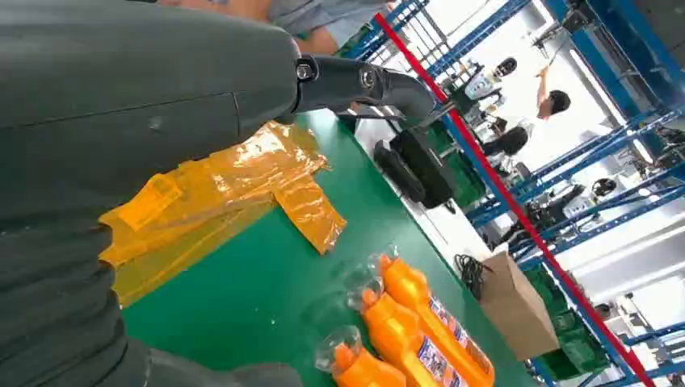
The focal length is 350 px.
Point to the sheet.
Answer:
(233, 185)

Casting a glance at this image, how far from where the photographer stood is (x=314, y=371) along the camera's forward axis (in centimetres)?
39.1

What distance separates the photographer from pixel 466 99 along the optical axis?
3571 millimetres
